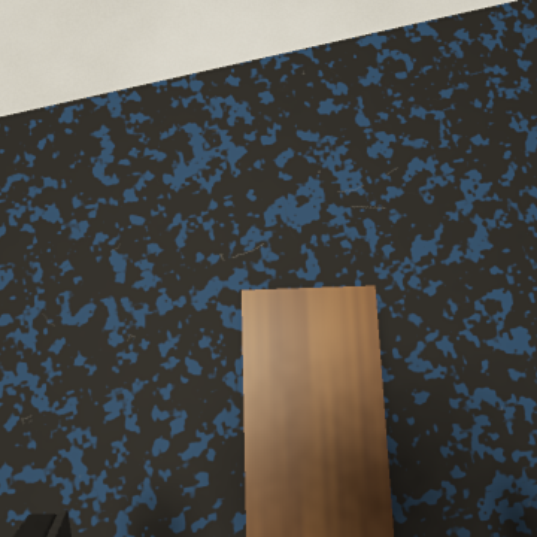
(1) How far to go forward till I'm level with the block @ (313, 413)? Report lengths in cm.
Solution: 4.4
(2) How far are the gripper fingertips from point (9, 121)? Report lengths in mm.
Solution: 163
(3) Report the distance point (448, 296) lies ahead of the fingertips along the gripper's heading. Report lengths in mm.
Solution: 79
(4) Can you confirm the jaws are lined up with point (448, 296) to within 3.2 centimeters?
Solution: No
